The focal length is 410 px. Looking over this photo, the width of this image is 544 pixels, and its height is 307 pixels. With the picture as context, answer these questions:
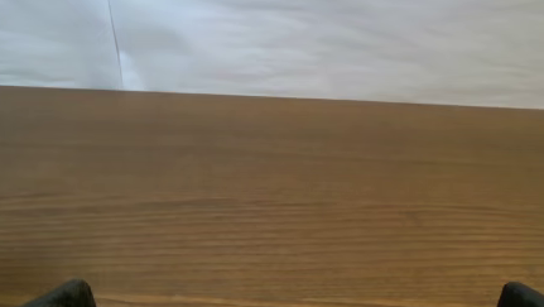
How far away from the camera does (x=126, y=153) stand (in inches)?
19.19

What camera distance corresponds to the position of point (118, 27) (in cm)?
59.6

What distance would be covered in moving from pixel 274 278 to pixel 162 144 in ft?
0.819

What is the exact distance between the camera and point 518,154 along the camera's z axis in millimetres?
511

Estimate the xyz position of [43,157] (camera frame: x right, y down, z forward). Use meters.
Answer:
(-0.255, 0.005, 0.477)

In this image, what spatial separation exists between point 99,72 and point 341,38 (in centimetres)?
35.9

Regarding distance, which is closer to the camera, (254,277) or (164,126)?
(254,277)

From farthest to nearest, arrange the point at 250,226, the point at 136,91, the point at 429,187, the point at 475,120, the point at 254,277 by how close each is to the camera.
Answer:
the point at 136,91, the point at 475,120, the point at 429,187, the point at 250,226, the point at 254,277

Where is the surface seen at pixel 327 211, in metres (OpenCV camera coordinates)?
(0.055, 0.057, 0.403)

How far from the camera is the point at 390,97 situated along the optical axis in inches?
25.04

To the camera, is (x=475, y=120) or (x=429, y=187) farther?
(x=475, y=120)

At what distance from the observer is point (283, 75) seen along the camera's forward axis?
0.623 m

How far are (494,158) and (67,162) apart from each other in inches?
19.90

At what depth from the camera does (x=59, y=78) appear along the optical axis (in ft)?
2.099

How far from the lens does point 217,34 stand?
1.952 ft

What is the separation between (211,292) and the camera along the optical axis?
0.315 m

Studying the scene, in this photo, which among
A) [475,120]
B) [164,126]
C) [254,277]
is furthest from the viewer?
[475,120]

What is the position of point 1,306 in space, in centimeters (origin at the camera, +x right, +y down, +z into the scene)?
(-19.4, 11.0, 30.0)

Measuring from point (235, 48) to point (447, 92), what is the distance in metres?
0.328

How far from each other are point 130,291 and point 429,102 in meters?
0.514

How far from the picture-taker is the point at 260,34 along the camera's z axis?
0.592 metres

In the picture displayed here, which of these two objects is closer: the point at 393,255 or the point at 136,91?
the point at 393,255

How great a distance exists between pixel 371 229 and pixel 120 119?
36.5cm
